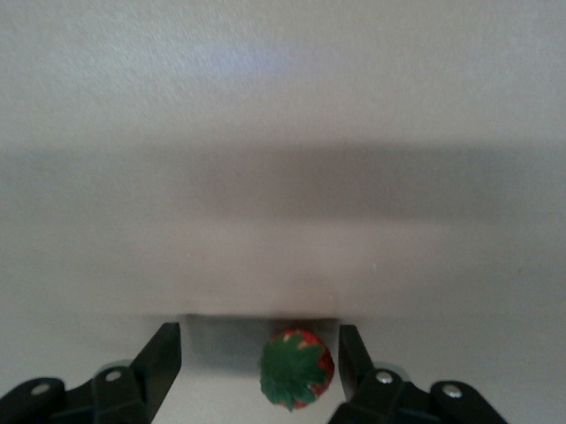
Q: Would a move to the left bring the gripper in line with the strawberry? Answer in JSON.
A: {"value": false}
